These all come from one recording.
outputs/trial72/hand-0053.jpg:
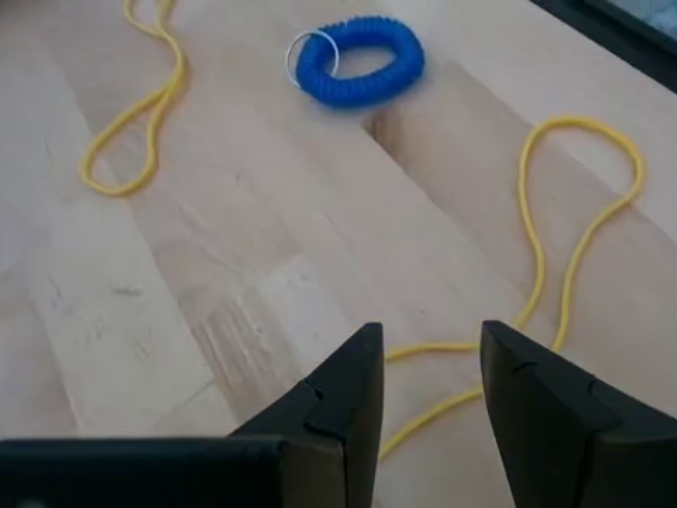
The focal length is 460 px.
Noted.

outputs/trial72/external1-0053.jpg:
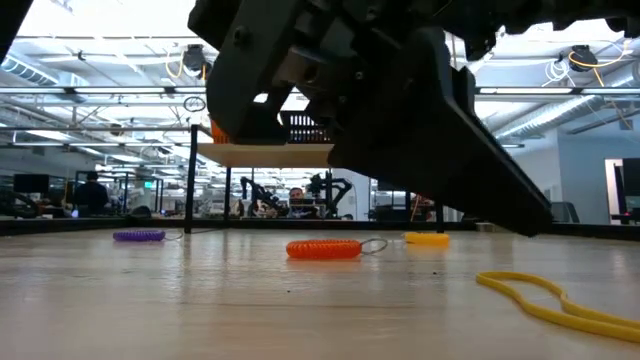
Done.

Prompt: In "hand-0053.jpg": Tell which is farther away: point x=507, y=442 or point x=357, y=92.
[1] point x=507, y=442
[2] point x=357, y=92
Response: 2

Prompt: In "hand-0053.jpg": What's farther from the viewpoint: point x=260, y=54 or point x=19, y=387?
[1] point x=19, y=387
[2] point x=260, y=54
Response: 2

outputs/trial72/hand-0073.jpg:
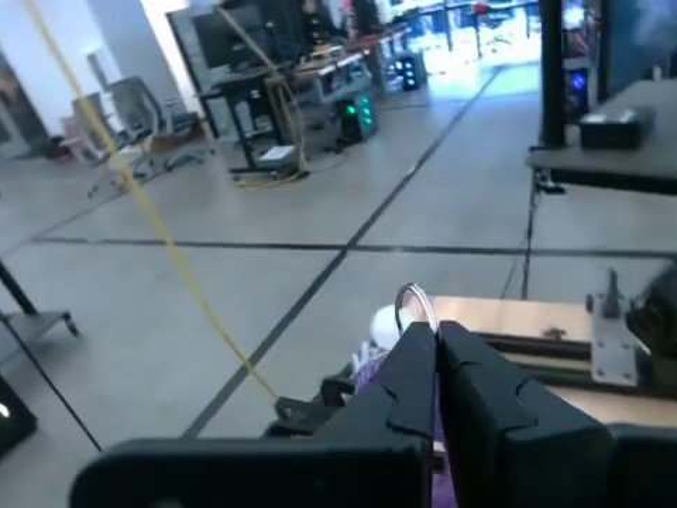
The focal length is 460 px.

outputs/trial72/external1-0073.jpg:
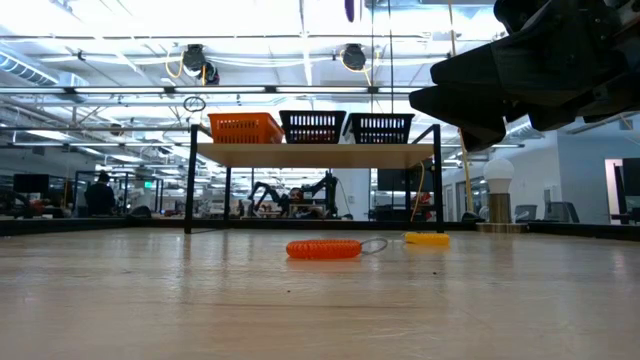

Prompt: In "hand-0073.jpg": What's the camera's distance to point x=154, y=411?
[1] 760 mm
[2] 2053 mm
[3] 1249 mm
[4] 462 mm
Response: 2

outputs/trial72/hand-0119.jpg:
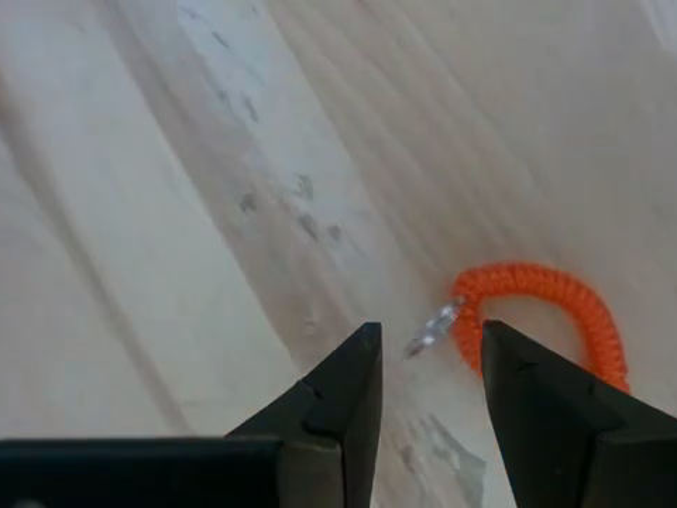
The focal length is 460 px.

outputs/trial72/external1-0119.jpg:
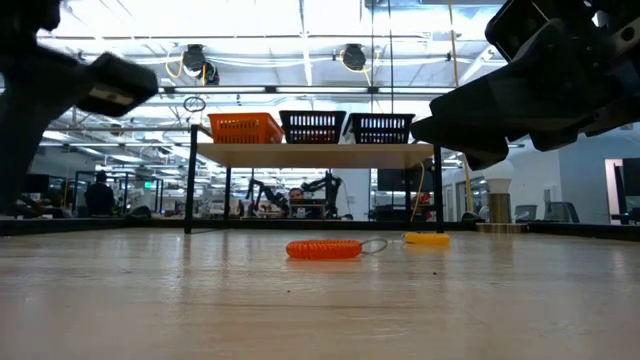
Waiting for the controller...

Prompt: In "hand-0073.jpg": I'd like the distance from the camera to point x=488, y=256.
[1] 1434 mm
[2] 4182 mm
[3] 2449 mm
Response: 3

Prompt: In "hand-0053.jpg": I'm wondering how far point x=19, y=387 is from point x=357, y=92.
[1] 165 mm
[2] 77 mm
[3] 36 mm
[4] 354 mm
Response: 1

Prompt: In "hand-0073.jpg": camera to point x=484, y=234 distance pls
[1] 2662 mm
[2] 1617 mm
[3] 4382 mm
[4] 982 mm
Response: 1

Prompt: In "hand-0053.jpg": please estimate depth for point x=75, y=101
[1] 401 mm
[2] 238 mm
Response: 2

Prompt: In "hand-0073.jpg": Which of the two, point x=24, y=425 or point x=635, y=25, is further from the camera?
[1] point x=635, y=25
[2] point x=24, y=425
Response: 2

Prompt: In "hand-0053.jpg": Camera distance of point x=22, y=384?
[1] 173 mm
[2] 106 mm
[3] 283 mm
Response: 1

